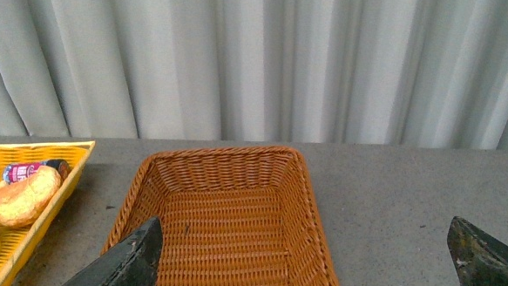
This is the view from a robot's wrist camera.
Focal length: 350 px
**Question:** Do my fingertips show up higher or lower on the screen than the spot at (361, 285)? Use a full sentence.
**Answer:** In the photo, the fingertips appear higher than the spot at (361, 285).

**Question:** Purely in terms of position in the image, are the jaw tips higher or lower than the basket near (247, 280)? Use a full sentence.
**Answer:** In the image, the jaw tips appear higher than the basket near (247, 280).

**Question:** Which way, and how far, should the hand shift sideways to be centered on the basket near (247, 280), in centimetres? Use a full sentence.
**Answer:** The sideways correction needed to align the end effector with the basket near (247, 280) is 3.5 centimetres to the left.

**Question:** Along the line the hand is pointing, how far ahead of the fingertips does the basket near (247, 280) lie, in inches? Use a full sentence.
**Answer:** Moving straight along its axis, the tool tip reaches the level of the basket near (247, 280) after 7.6 inches.

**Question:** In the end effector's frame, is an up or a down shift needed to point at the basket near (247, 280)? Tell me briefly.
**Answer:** The gripper should go down.

